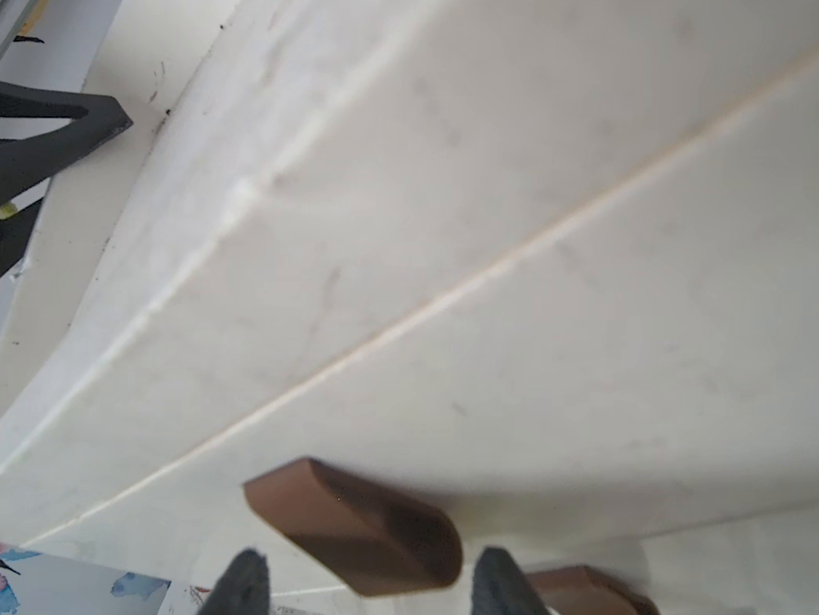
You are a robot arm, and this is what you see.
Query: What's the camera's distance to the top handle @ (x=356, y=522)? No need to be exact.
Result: It's about 0.09m away.
